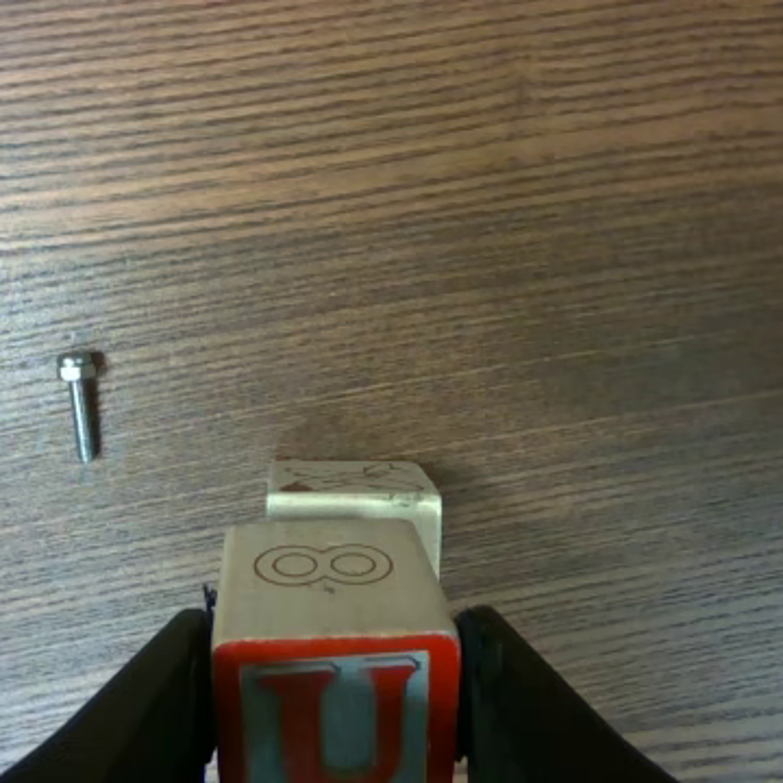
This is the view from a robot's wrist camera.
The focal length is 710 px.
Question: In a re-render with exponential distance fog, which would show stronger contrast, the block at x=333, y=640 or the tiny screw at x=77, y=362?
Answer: the block

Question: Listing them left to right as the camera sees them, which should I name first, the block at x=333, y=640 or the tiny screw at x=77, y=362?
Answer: the tiny screw

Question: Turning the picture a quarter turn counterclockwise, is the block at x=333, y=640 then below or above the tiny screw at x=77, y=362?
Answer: above

